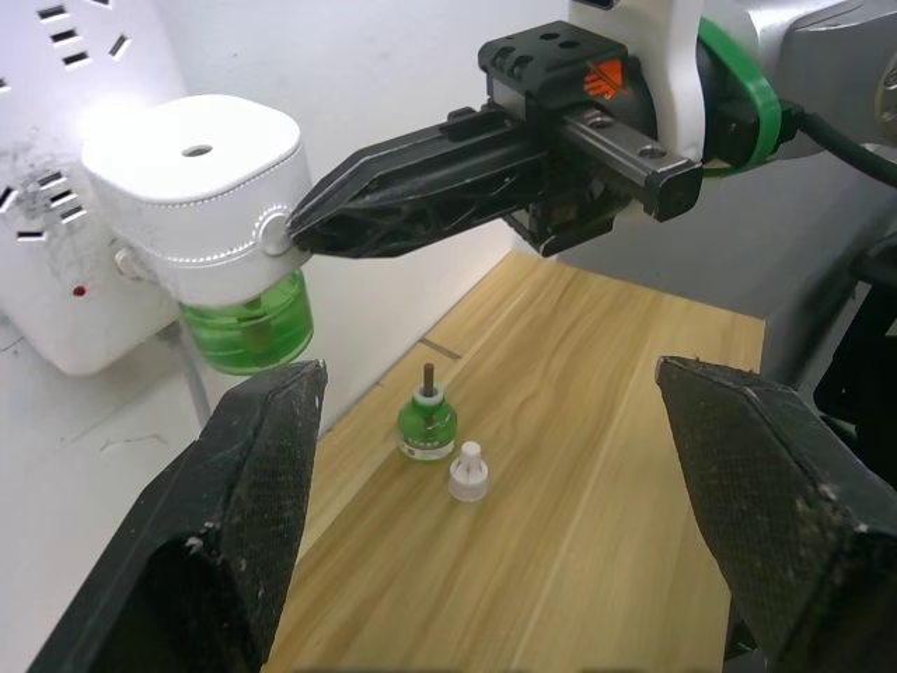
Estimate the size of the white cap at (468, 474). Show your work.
Actual size ≈ 4.1 cm
Edge pixels: (468, 442), (468, 501)
Size in pixels = 501 − 442 = 59 px
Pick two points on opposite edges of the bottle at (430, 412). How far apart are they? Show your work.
Actual size ≈ 4.0 cm
Edge pixels: (400, 412), (456, 412)
Size in pixels = 456 − 400 = 56 px
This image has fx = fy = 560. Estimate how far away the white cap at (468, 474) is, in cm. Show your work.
Distance from the camera = focal length × actual size ÷ size in pixels = 560 × 4.1 ÷ 59 = 38.9 cm
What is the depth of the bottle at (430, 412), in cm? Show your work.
Distance from the camera = focal length × actual size ÷ size in pixels = 560 × 4.0 ÷ 56 = 40.0 cm
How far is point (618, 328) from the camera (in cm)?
55.9
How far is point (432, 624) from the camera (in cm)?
30.7
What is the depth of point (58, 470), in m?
0.24
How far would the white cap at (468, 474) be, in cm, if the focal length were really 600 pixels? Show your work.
Distance from the camera = focal length × actual size ÷ size in pixels = 600 × 4.1 ÷ 59 = 41.7 cm
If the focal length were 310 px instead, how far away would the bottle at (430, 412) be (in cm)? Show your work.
Distance from the camera = focal length × actual size ÷ size in pixels = 310 × 4.0 ÷ 56 = 22.1 cm
